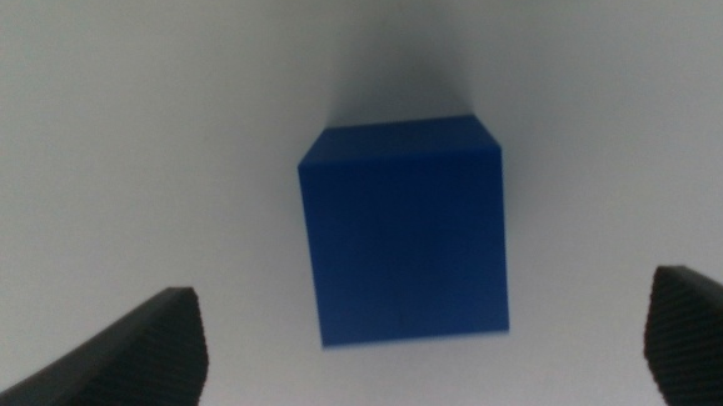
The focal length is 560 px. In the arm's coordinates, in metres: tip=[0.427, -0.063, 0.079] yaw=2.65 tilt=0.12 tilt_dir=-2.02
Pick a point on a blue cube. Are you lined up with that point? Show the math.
Blue cube: pixel (405, 237)
Spot straight below the gripper: (420, 272)
Error right in the image ≈ -0.003 m
Error up in the image ≈ 0.008 m
Image right, in the arm's axes = (cos(yaw), sin(yaw)) = (cos(2.65), sin(2.65)) = (-0.882, 0.472)
Image up, in the arm's axes = (-sin(yaw), cos(yaw)) = (-0.472, -0.882)
Move = error right × image right + error up × image up = -0.003 × (-0.882, 0.472) + 0.008 × (-0.472, -0.882) = (-0.001, -0.008) m
Target = tip + move = (0.427, -0.063) + (-0.001, -0.008) = (0.426, -0.071) m
Length of the move = √((-0.001)² + (-0.008)²) = 0.008 m
Lined up (within 0.02 m)? 0.008 < 0.02, so yes
